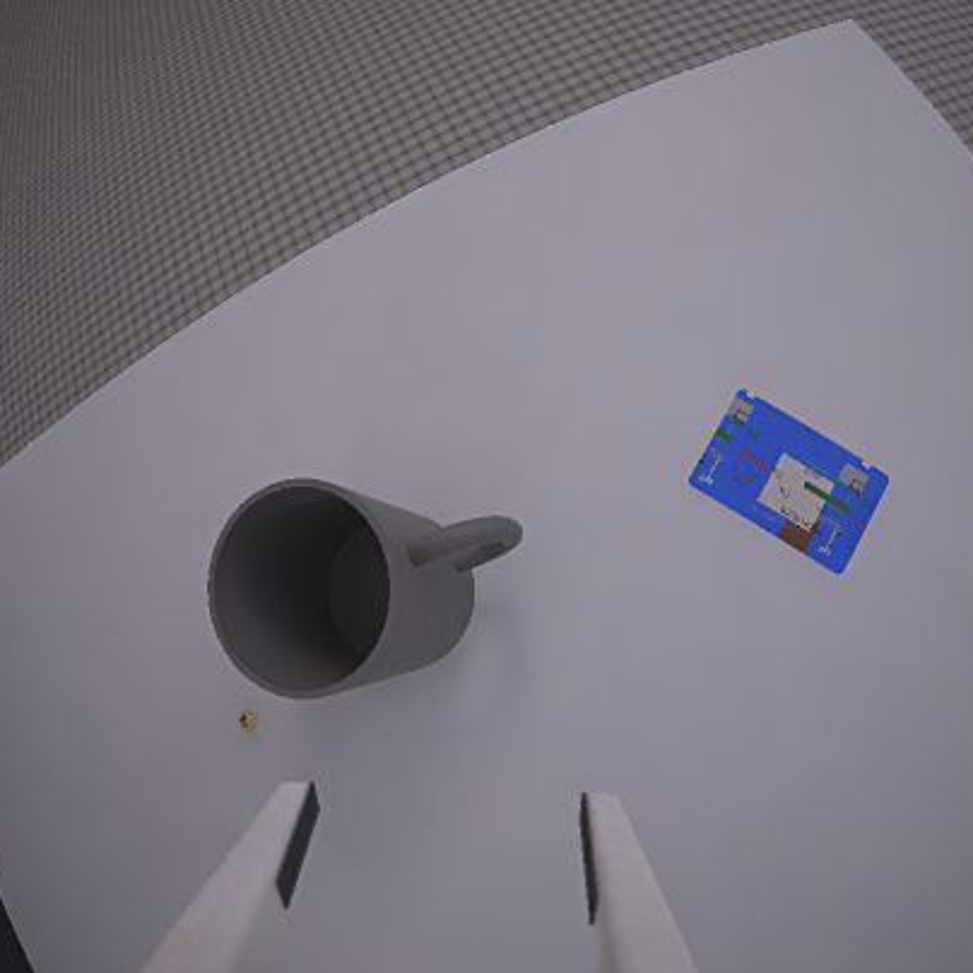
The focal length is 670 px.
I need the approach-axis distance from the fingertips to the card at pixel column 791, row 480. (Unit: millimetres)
That'd be 203 millimetres.
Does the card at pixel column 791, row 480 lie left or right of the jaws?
The card at pixel column 791, row 480? right.
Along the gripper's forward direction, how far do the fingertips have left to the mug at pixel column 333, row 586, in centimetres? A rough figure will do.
About 22 centimetres, forward only.
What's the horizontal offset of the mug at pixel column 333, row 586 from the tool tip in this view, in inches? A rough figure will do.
Best guess: 3 inches left.
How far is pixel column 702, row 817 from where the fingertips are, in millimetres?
About 230 millimetres straight-line.
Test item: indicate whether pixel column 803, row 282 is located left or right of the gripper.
Hmm, right.
